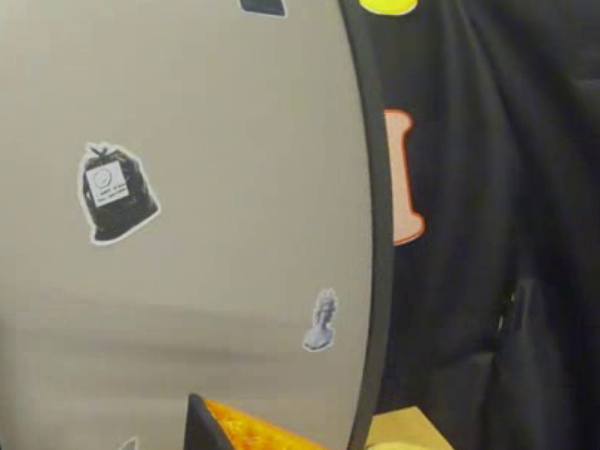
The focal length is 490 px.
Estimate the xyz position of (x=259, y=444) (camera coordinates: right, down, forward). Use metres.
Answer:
(-0.005, 0.069, 0.124)

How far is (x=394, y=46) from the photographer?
0.919m

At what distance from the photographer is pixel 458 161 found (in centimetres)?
99.4

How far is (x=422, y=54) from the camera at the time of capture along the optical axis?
0.951 meters

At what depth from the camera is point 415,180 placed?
0.954 m

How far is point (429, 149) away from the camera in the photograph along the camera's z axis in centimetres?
97.0

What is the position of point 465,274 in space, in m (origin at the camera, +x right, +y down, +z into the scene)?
(0.381, 0.116, 1.008)

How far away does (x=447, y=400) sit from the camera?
3.389 feet

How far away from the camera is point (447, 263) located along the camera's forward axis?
101.6 cm

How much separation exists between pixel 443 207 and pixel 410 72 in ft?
1.016

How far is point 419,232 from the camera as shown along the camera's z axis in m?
0.969
